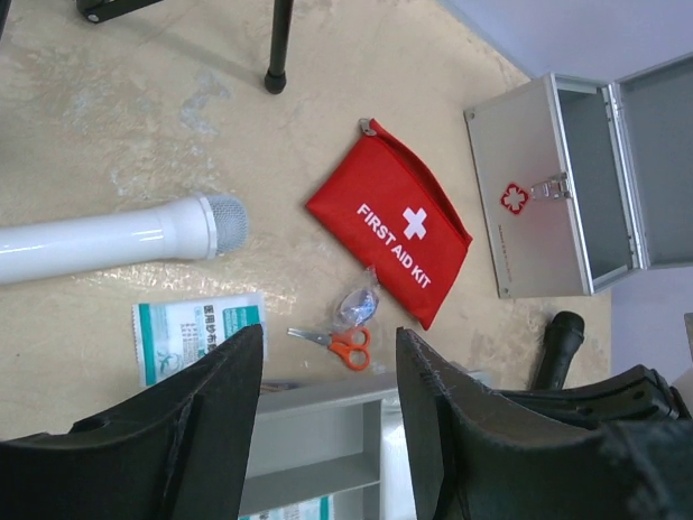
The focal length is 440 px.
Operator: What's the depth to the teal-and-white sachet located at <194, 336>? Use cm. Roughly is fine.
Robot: About 33 centimeters.
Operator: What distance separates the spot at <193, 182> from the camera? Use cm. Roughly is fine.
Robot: About 35 centimeters.
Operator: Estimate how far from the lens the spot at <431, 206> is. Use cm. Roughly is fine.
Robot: About 46 centimeters.
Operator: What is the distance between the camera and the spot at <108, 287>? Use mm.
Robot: About 303 millimeters.
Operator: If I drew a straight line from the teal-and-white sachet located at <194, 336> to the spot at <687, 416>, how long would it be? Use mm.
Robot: About 332 millimeters.
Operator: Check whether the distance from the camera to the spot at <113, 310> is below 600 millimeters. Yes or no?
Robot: Yes.
